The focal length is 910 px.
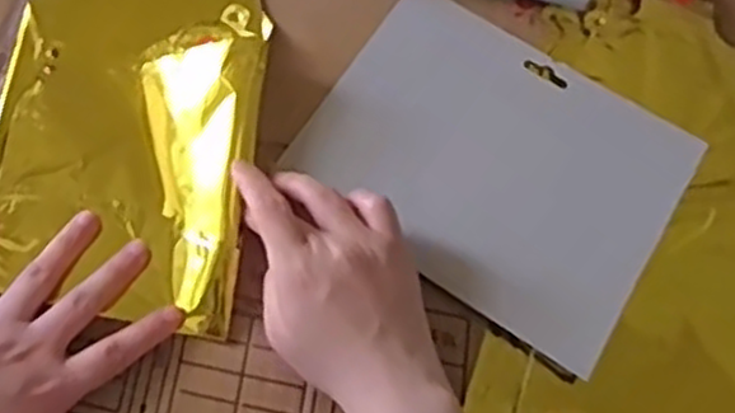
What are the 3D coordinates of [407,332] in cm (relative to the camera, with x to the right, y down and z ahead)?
(1.6, 5.9, 44.5)

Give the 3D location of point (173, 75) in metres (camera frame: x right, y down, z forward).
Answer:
(-0.107, -0.072, 0.487)

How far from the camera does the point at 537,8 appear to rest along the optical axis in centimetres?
58.3

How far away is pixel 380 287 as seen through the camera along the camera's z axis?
44.8 centimetres

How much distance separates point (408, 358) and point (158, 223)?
14.9 cm

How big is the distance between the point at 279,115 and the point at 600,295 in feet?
0.650

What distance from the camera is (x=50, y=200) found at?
1.562 ft

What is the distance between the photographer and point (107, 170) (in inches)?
19.12

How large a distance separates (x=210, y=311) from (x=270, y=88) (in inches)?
5.37

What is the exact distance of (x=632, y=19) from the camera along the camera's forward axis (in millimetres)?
593

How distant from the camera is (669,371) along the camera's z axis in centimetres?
51.6

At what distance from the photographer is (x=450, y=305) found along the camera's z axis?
503 millimetres

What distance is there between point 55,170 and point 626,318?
0.316m

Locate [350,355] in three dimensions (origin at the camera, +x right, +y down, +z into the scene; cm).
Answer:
(-1.0, 6.8, 43.4)

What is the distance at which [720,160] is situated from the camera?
0.557m

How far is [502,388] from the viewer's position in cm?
49.6
